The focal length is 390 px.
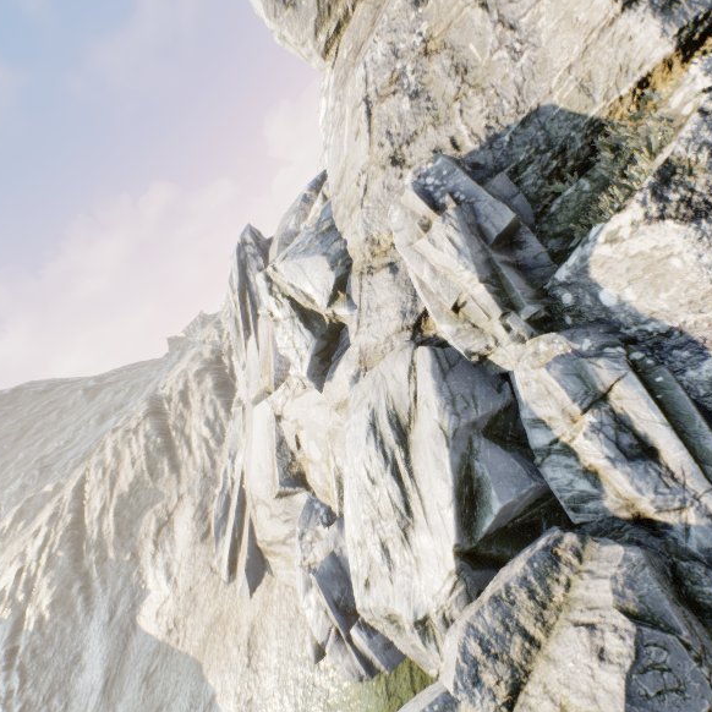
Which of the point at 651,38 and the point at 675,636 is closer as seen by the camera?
the point at 675,636

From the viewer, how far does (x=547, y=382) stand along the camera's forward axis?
6.25 m

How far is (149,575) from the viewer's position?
22562 mm

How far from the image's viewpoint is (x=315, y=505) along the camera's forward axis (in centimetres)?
1300

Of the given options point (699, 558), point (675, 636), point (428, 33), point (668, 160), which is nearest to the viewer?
point (675, 636)

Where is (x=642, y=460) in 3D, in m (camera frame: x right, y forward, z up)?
(3.93, 5.36, -1.43)

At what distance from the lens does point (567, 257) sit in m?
6.74

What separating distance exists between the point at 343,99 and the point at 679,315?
1210 cm

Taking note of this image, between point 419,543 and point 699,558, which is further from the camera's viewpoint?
point 419,543

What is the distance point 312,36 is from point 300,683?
21.0m

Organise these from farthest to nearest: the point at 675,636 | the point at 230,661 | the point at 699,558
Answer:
the point at 230,661 > the point at 699,558 > the point at 675,636

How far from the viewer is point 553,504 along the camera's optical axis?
6.98 meters

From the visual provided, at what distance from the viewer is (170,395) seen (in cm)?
3624

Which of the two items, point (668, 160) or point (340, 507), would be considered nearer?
point (668, 160)

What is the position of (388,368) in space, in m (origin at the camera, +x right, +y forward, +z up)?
(0.83, 10.09, -0.33)

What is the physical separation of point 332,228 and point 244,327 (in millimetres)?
8740

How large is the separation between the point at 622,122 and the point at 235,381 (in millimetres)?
28634

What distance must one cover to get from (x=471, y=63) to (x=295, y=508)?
14151 millimetres

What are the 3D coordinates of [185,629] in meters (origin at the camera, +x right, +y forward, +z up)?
(-7.87, 17.83, -12.58)

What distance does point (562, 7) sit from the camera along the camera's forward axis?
6.61 m

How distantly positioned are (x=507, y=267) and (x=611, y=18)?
3.87 metres

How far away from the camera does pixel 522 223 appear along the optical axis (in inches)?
284

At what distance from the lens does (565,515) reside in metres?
7.06
